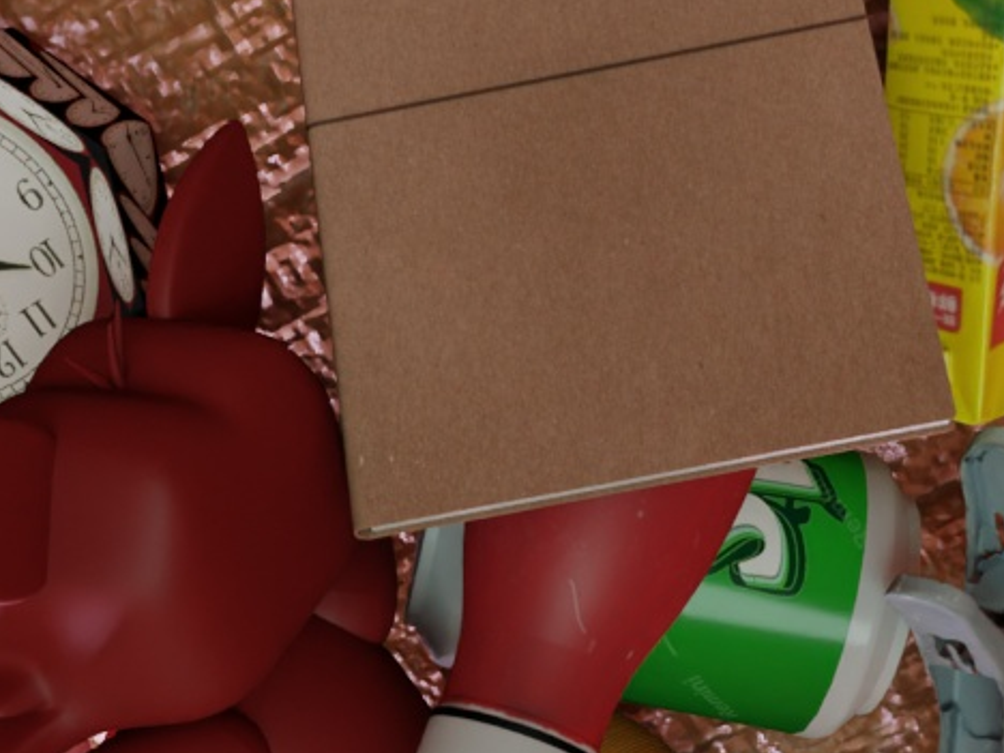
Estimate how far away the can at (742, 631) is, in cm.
58.3
